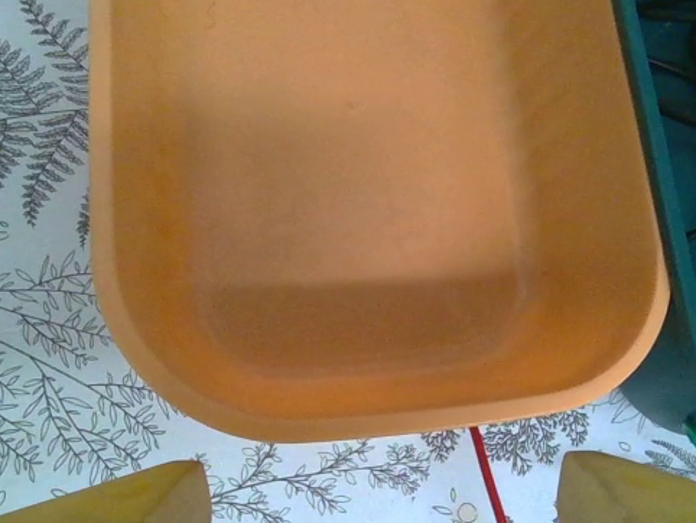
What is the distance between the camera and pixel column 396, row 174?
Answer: 22.4 centimetres
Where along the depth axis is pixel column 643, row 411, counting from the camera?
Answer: 20.5 centimetres
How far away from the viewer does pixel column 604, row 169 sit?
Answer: 18.6 centimetres
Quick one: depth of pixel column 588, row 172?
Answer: 19.4 centimetres
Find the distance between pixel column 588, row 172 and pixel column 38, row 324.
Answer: 19.5 centimetres
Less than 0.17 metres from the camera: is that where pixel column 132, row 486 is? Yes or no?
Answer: yes
